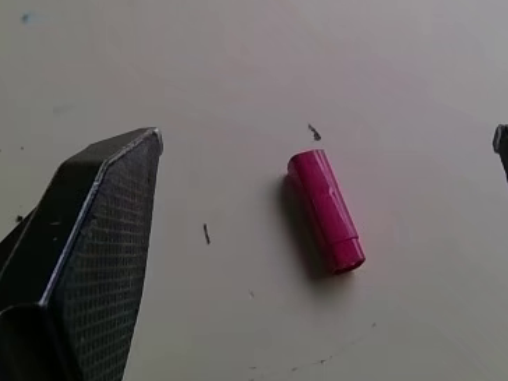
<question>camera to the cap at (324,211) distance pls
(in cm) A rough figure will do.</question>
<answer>Approx. 14 centimetres</answer>
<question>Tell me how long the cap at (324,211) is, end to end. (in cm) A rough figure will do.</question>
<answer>Approx. 3 centimetres</answer>
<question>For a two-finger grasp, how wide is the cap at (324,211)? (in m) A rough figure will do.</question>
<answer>Approx. 0.01 metres</answer>
